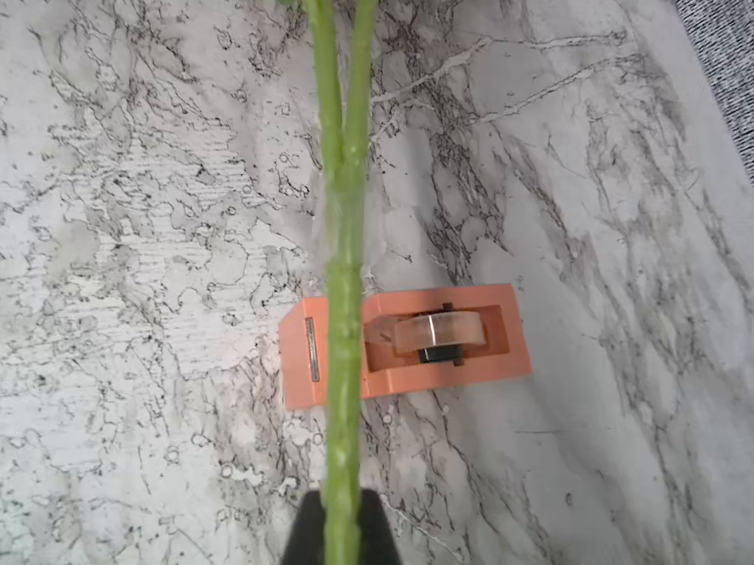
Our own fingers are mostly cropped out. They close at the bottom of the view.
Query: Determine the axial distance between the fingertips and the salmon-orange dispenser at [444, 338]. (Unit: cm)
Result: 12.6 centimeters
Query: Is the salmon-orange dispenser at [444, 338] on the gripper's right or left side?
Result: Right
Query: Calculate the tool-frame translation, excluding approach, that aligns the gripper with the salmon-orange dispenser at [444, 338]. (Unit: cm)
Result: 4.6 centimeters right and 5.2 centimeters down
